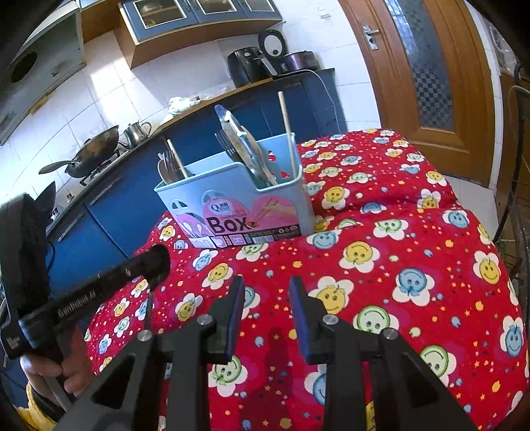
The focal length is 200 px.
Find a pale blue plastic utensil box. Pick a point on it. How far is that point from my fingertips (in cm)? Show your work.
Where the fingertips would meet: pixel (267, 286), depth ≈ 12.9 cm
Pale blue plastic utensil box: pixel (221, 207), depth ≈ 22.8 cm
Forward = object depth − fingertip depth = 22.8 − 12.9 = 9.9 cm
Right of the fingertips ≈ -5.1 cm
Down from the fingertips ≈ -6.3 cm
Total distance = √(forward² + right² + down²) = √(9.9² + (-5.1)² + (-6.3)²) = 12.8 cm
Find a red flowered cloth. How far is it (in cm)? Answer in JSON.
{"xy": [394, 253], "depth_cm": 16.2}
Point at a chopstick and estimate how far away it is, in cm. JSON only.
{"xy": [280, 93], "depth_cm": 19.9}
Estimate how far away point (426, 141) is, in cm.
91.8
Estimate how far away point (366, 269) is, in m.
0.165
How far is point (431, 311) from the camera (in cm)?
10.8
